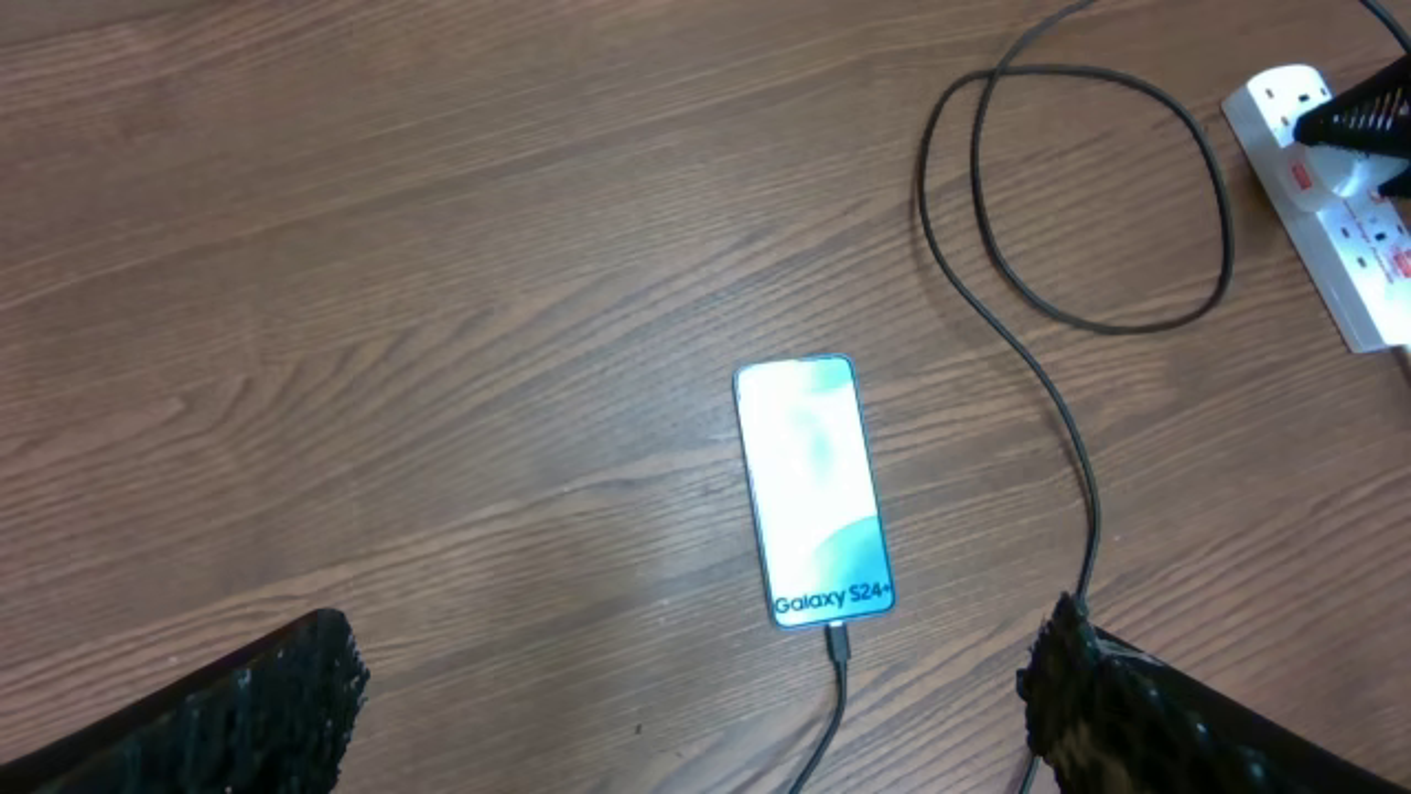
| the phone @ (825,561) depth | 16.8 in |
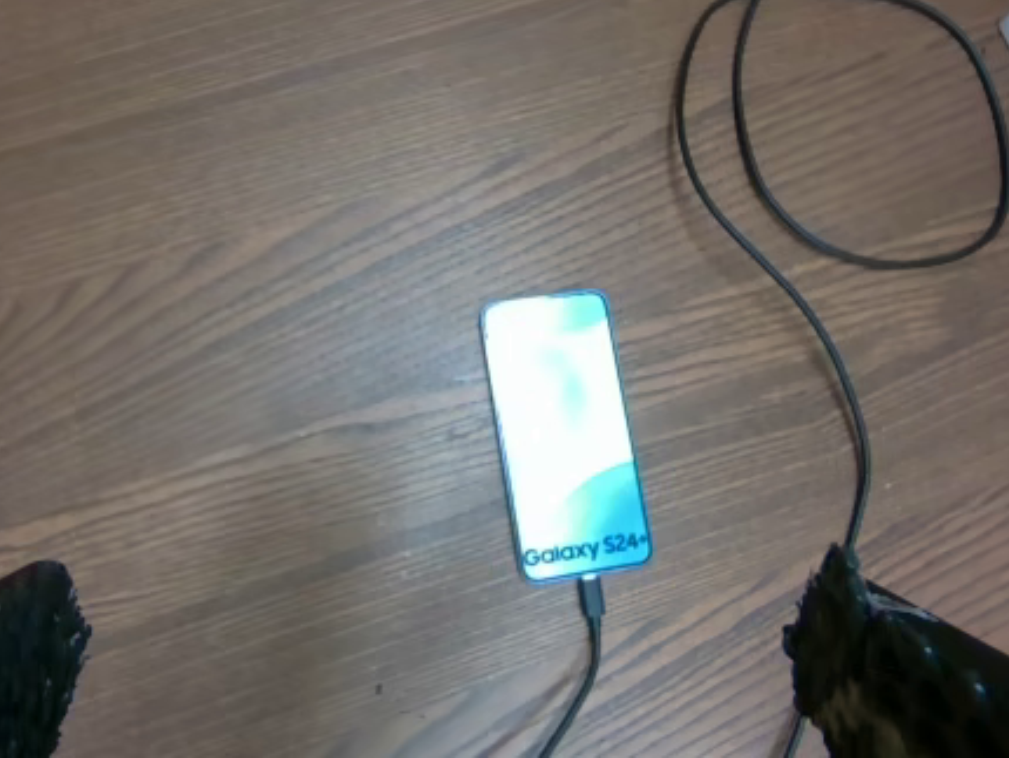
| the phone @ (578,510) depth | 16.8 in |
